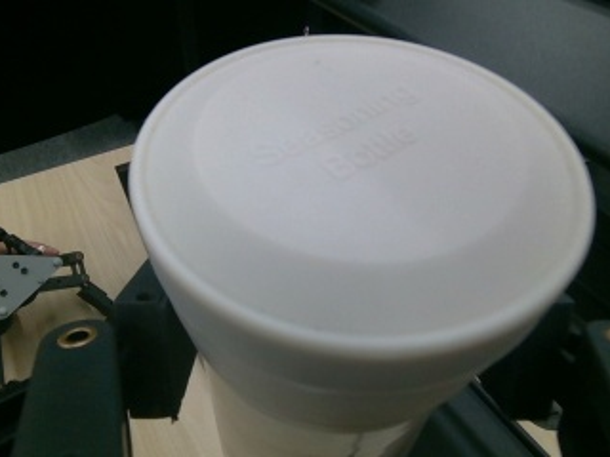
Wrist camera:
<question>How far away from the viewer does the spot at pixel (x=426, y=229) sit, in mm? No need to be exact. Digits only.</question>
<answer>57</answer>
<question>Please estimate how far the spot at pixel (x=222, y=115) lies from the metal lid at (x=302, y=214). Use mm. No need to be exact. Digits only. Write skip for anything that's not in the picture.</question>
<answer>skip</answer>
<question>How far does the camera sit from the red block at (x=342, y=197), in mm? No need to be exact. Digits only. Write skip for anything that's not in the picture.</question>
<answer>skip</answer>
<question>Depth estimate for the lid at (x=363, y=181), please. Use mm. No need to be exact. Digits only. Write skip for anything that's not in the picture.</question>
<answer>61</answer>
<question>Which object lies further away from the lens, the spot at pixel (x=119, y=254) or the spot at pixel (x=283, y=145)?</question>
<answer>spot at pixel (x=119, y=254)</answer>
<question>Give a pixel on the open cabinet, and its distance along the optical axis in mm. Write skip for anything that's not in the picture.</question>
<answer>skip</answer>
